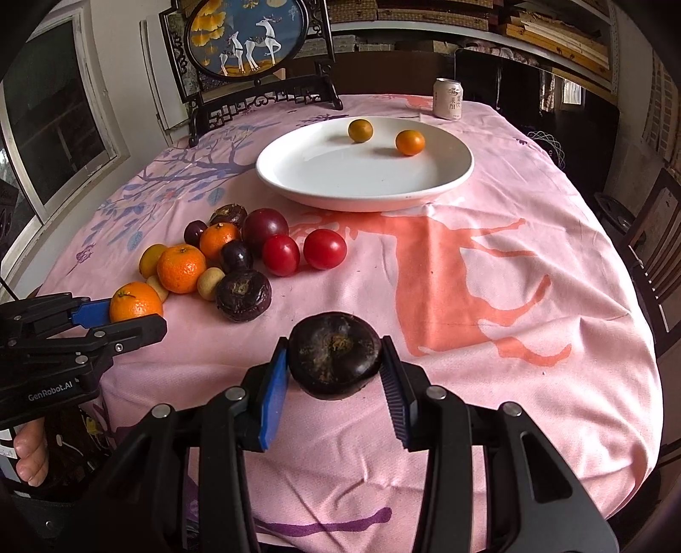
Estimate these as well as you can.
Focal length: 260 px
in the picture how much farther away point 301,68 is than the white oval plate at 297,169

It's 71.9cm farther away.

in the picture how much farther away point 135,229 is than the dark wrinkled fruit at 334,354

It's 18.4cm farther away.

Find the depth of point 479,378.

Estimated at 12.4cm.

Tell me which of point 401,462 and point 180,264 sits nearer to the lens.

Looks like point 401,462.

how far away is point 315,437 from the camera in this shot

The depth is 11.4cm.

